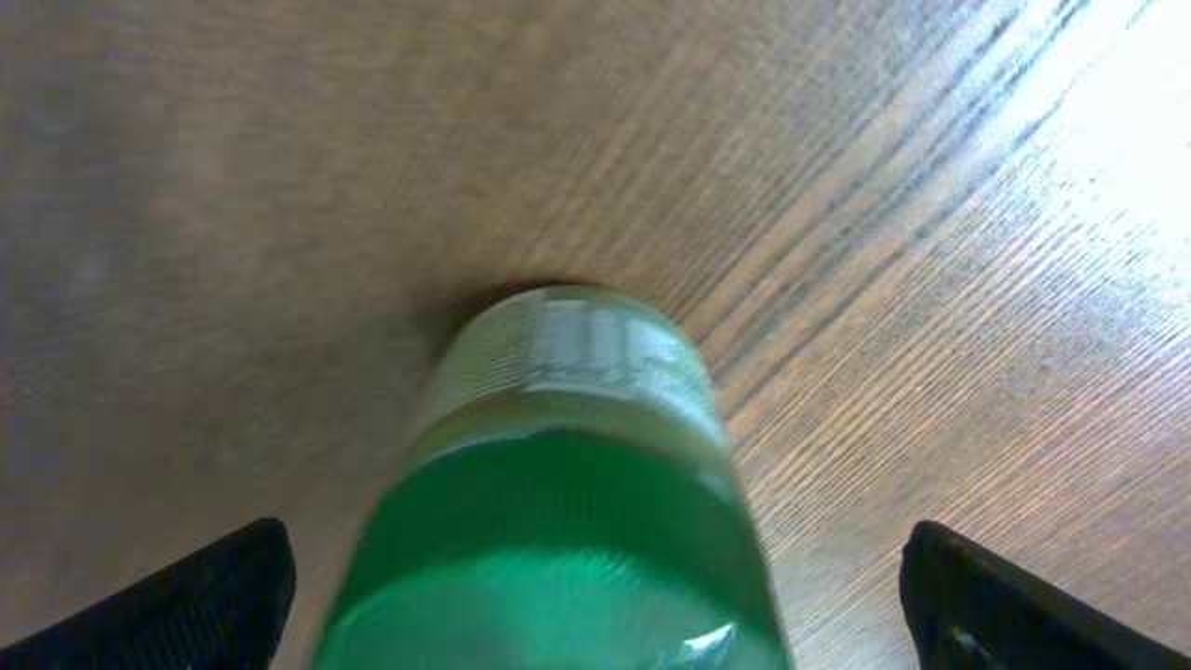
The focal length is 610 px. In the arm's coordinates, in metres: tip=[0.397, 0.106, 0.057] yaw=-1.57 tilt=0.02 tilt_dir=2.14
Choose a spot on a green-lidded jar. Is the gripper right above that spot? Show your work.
Green-lidded jar: pixel (561, 555)
Going straight down, the gripper lands at: (596, 368)
Gap right in the picture ≈ -0.002 m
Gap up in the picture ≈ 0.020 m (as if seen from straight overhead; perspective puts the point's pixel below the landing spot)
Picture right, in the arm's axes = (cos(yaw), sin(yaw)) = (cos(-1.57), sin(-1.57)) = (0.001, -1.000)
Picture up, in the arm's axes = (-sin(yaw), cos(yaw)) = (1.000, 0.001)
Move = gap right × picture right + gap up × picture up = -0.002 × (0.001, -1.000) + 0.020 × (1.000, 0.001) = (0.020, 0.002) m
Goal = tip + move = (0.397, 0.106) + (0.020, 0.002) = (0.417, 0.108) m
Distance to move = √(0.020² + 0.002²) = 0.02010 m
Lined up (within 0.02 m)? 0.02010 ≥ 0.02, so no
